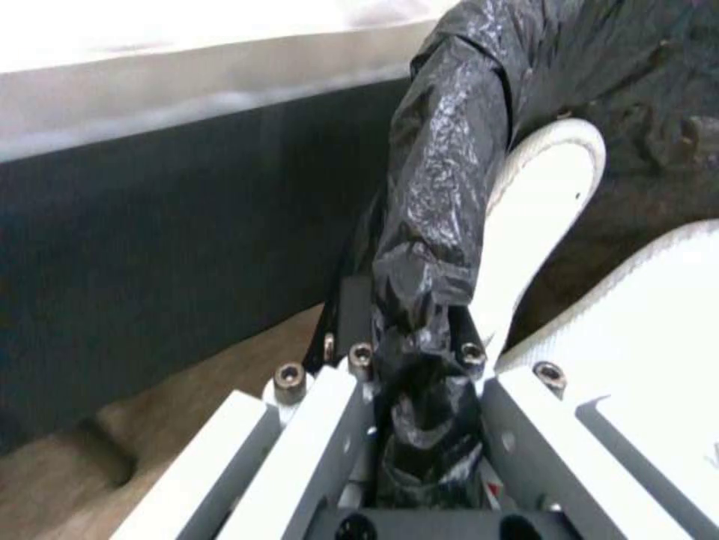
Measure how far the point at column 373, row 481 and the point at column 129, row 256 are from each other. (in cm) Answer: Close to 23.0 cm.
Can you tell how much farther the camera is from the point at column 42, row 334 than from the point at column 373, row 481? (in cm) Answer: Depth difference is 15.5 cm.
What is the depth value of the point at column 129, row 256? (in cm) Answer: That's 25.0 cm.
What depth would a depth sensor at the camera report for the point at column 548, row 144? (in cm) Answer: Maybe 17.2 cm.
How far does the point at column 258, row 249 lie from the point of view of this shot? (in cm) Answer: I'd say 30.4 cm.
